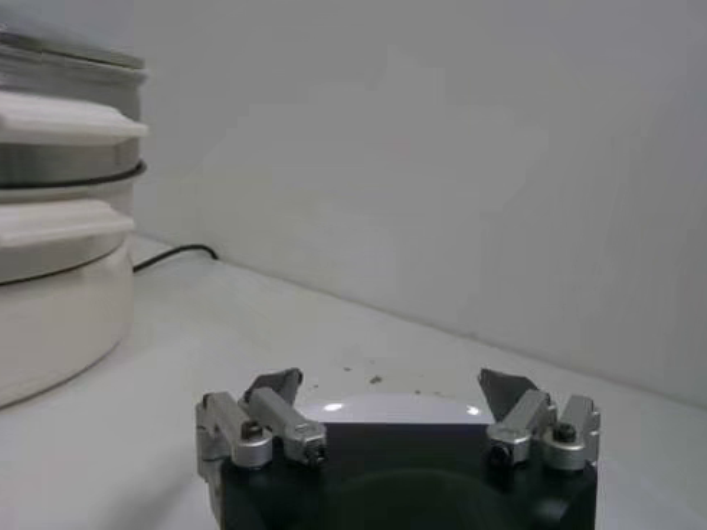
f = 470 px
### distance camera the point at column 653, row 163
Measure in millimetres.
424 mm

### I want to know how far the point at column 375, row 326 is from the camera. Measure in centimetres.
52.9 cm

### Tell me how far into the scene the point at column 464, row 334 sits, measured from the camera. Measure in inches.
21.1 in

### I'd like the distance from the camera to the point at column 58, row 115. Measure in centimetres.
25.1 cm

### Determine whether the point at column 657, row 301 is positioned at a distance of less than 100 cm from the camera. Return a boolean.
true

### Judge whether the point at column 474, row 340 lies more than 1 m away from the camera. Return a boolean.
false

